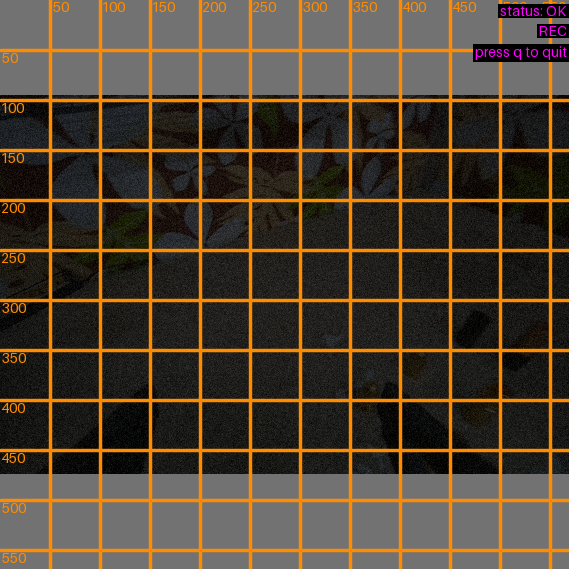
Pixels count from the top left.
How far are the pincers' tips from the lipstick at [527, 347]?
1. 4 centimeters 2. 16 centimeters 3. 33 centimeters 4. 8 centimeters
3. 33 centimeters
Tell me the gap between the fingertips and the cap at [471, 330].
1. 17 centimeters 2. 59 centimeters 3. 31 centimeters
3. 31 centimeters
